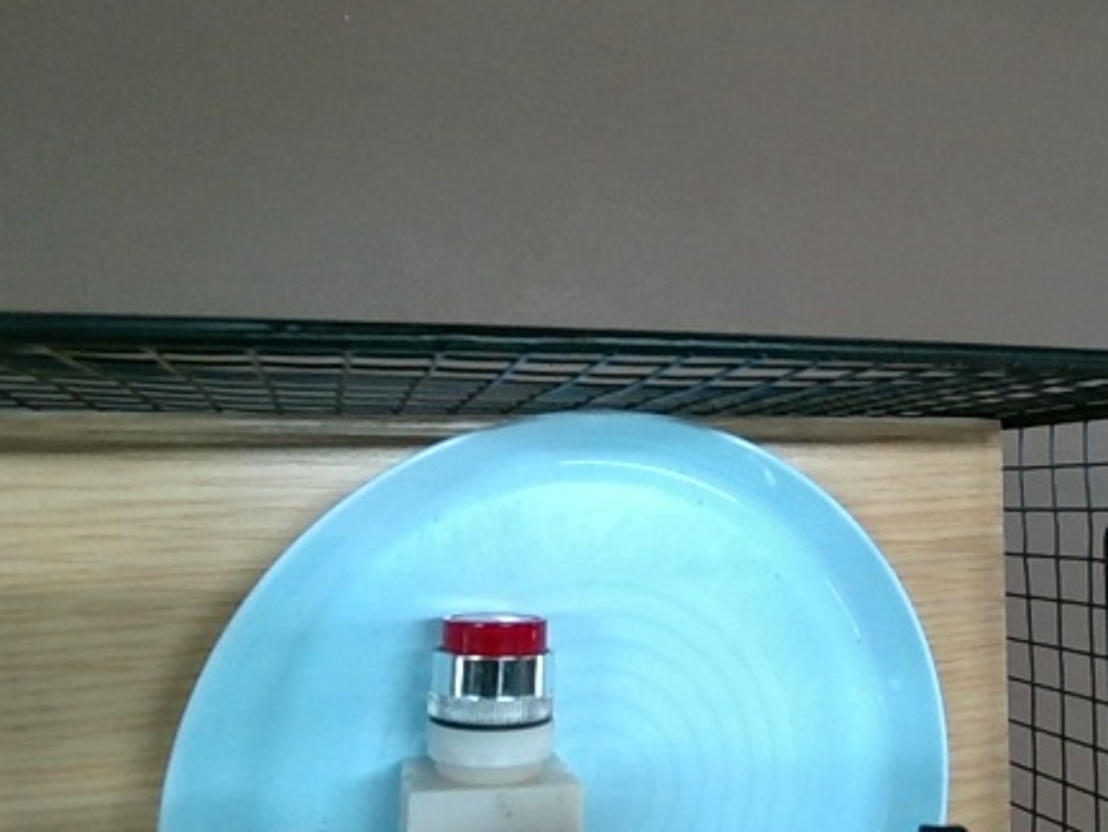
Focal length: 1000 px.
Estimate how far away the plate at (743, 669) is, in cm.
23.9
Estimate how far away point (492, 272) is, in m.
0.40
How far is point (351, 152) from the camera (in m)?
0.38
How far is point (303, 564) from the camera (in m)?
0.21
